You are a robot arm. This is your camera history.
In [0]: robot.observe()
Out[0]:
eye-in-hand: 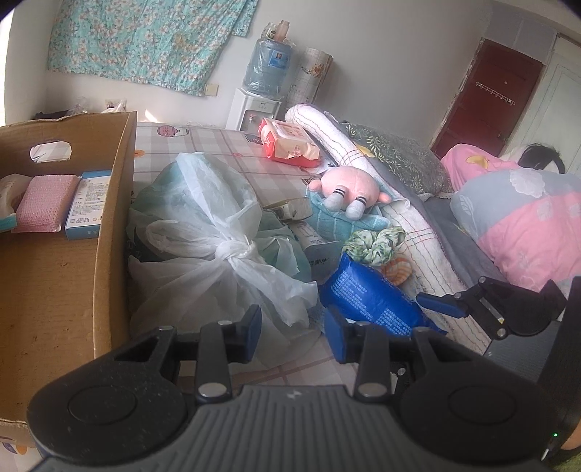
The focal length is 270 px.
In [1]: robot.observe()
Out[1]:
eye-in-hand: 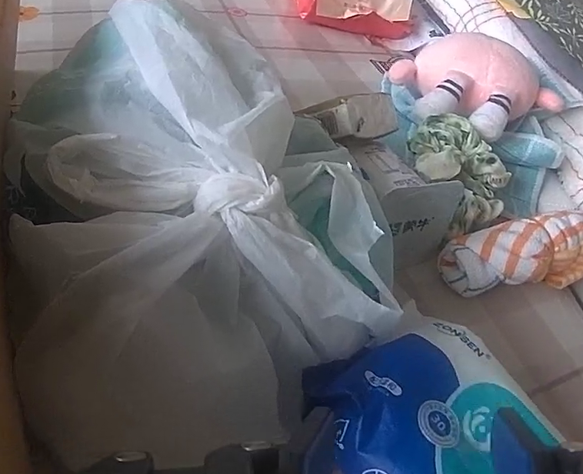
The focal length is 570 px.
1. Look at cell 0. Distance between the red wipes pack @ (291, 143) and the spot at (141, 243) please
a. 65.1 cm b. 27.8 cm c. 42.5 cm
c
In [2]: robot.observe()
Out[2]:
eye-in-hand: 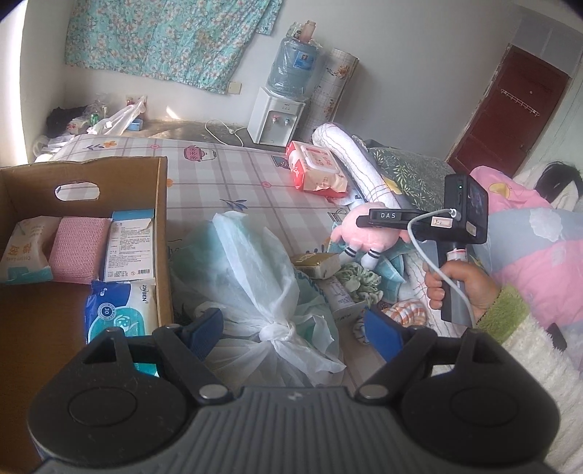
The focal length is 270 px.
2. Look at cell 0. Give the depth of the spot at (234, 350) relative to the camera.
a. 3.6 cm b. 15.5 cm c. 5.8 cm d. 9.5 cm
d
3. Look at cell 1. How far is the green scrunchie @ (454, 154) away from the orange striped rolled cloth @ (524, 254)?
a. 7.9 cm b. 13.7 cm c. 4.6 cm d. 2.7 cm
a
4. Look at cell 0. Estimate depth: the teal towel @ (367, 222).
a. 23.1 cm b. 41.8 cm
b
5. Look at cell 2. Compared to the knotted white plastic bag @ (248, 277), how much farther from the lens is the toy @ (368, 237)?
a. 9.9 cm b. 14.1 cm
b
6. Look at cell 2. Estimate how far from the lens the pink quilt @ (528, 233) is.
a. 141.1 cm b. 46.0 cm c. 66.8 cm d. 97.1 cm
b
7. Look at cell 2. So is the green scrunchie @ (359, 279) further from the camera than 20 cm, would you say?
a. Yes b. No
a
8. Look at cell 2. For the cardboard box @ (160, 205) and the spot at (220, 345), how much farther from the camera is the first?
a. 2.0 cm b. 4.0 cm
b
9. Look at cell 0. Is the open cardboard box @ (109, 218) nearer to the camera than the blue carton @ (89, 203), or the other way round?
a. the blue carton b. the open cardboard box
b
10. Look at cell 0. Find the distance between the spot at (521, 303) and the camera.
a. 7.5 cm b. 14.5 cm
b
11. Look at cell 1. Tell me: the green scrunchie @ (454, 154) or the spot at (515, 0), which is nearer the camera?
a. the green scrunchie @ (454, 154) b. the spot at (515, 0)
a
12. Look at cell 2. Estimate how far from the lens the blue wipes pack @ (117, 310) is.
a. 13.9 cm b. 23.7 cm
b
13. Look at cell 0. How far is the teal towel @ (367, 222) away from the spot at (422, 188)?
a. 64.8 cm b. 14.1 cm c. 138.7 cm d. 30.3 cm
d
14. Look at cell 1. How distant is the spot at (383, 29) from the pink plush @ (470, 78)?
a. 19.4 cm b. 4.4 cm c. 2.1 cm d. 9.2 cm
a
